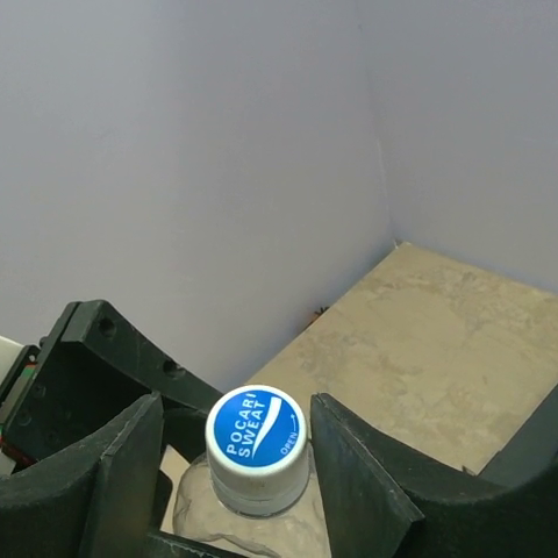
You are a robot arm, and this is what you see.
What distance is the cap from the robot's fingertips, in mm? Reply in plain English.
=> Straight-line range from the fingertips to the cap: 8 mm.
